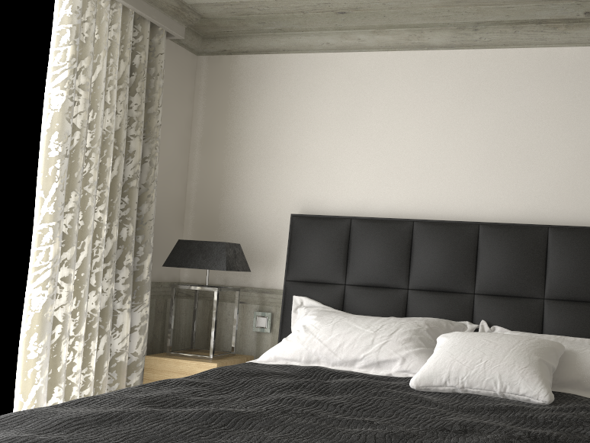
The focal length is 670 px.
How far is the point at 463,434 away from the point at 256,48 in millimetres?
3171

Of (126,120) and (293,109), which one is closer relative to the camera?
(126,120)

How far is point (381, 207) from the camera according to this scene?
4132 mm

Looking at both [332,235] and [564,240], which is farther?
[332,235]

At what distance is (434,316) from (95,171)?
1.99m

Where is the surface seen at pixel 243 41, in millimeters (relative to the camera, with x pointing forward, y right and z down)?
(4538, -322, -1177)

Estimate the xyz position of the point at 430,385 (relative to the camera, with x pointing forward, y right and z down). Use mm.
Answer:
(2866, 590, 724)

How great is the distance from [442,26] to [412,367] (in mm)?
2040

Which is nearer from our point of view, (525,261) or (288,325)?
(525,261)

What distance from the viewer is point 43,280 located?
349cm

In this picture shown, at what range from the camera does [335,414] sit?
2352 mm

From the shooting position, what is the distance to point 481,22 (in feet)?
12.5

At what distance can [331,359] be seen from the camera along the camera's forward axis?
344cm

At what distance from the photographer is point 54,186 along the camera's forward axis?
11.5 ft

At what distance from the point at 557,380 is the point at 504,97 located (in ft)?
5.79

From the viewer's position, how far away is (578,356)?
297cm

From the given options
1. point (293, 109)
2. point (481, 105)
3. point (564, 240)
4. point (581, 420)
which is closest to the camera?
point (581, 420)

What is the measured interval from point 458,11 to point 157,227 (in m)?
2.29

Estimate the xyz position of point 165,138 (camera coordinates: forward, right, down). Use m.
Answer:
(4.50, -0.81, -0.53)

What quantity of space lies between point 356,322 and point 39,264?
1.58 m

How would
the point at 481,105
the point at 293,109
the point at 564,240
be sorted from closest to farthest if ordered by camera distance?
1. the point at 564,240
2. the point at 481,105
3. the point at 293,109

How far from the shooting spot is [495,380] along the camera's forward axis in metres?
2.74

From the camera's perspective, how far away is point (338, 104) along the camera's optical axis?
4.32 metres
